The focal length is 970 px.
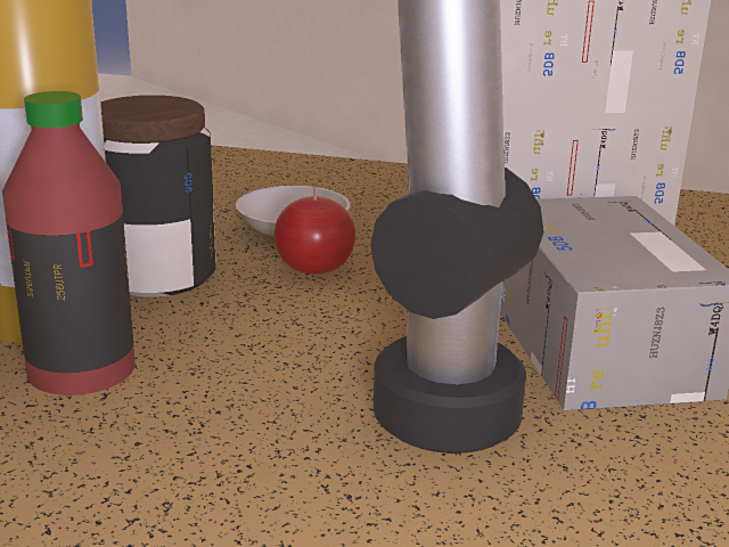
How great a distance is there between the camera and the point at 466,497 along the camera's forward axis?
1.605ft

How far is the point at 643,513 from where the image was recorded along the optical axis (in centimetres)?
48.1

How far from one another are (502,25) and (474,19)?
7.49 inches

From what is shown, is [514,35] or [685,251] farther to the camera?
[514,35]

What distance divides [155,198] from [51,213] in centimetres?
14.1

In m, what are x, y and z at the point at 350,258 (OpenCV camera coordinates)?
(-0.011, -0.012, 0.771)

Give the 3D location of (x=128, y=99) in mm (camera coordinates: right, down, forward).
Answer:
(-170, -125, 699)

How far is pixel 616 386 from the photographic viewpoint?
565 millimetres

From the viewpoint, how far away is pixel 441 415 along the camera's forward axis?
0.511m

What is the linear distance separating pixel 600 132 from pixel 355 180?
322 millimetres

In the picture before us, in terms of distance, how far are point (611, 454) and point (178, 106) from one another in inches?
14.83

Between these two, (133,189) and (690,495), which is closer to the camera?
(690,495)

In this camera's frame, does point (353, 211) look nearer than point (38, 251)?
No

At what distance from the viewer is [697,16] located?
0.657 meters

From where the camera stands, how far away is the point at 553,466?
0.515 meters

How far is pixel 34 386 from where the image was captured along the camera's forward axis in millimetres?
578

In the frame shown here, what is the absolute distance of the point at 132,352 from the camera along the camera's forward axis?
0.596 metres

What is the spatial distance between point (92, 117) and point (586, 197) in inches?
13.31

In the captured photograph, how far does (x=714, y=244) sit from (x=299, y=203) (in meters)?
0.358

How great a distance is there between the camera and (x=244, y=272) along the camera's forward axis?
0.739 metres

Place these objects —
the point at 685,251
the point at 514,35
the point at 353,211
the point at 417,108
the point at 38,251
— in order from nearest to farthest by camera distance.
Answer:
the point at 417,108
the point at 38,251
the point at 685,251
the point at 514,35
the point at 353,211

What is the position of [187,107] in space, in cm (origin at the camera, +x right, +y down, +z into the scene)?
(-12.5, -11.7, 68.2)

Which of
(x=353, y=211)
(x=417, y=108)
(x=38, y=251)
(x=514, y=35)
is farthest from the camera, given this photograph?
(x=353, y=211)
